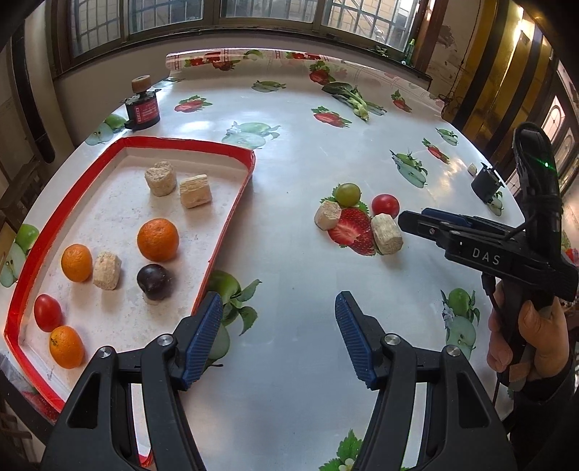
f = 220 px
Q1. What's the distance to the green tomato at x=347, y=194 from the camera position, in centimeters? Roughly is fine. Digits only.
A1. 23

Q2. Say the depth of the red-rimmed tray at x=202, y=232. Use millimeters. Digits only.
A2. 196

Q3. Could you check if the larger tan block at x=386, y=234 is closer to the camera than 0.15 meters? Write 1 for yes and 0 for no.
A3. 0

